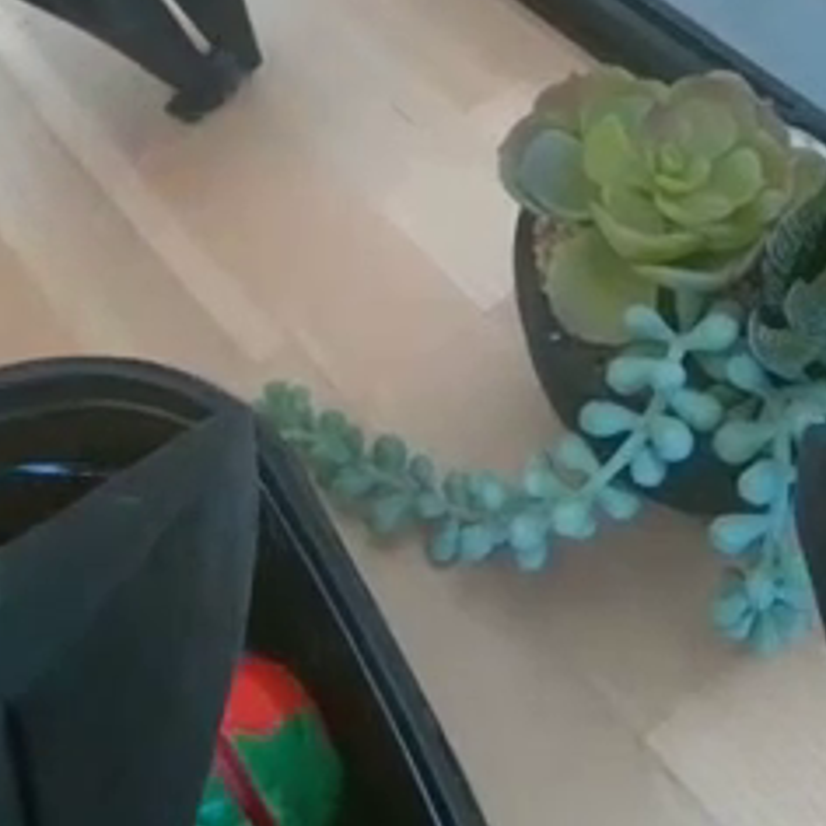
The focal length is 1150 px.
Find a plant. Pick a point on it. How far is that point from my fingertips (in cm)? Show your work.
Where the fingertips would meet: pixel (528, 505), depth ≈ 10.9 cm
Plant: pixel (656, 169), depth ≈ 23.8 cm
Ahead = object depth - fingertip depth = 23.8 - 10.9 = 12.9 cm
Right of the fingertips ≈ 3.9 cm
Down from the fingertips ≈ -4.8 cm
Total distance = √(ahead² + right² + down²) = √(12.9² + 3.9² + (-4.8)²) = 14.3 cm
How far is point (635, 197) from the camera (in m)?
0.236
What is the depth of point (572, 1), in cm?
38.0
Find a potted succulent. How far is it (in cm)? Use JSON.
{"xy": [775, 292], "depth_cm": 21.8}
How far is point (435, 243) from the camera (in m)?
0.328
